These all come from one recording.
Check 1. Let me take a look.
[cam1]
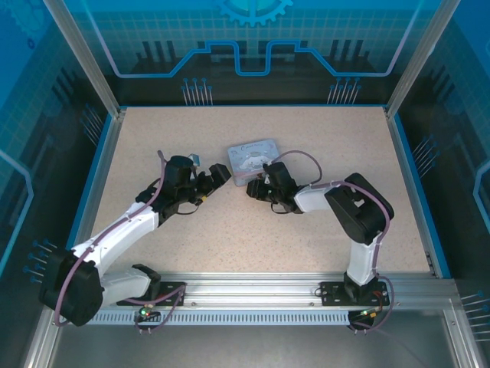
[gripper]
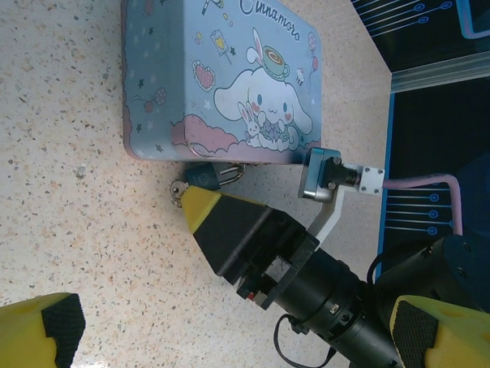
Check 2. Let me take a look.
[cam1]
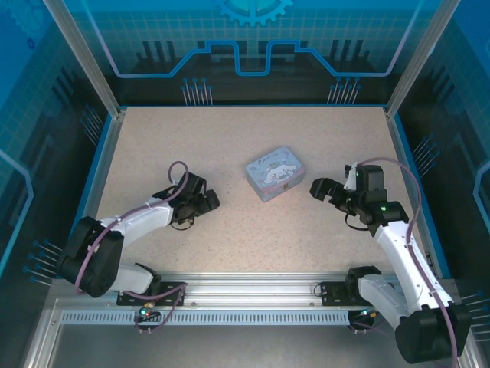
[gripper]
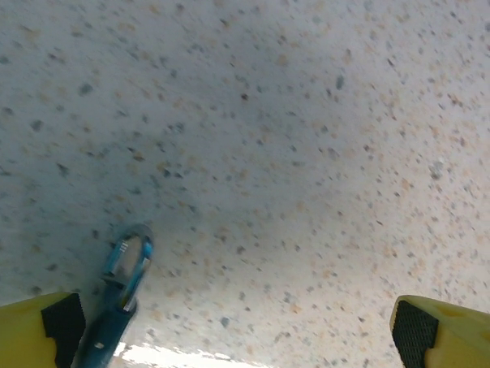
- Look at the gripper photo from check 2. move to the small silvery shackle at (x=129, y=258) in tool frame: 0.037 meters left, 0.003 meters up and 0.020 meters forward.
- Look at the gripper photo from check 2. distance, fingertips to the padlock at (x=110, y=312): 0.046 meters.
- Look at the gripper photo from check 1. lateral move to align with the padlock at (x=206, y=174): 0.025 meters left.
